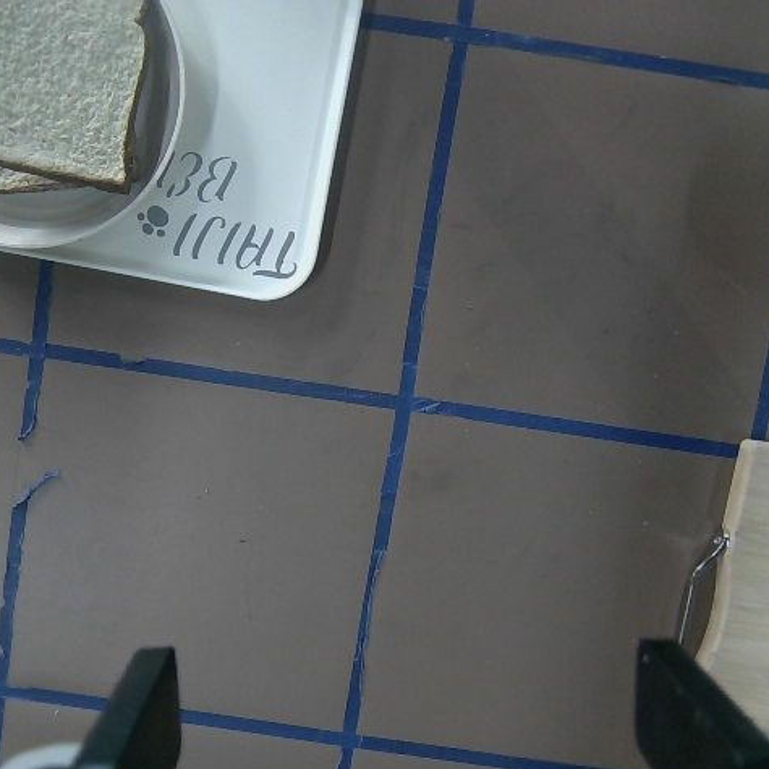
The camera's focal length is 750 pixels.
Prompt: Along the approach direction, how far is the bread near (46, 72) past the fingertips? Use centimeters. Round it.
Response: 30 centimeters

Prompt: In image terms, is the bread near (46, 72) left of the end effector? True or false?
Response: true

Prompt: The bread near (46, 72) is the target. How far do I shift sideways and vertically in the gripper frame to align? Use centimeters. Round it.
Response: left 19 centimeters, then up 22 centimeters

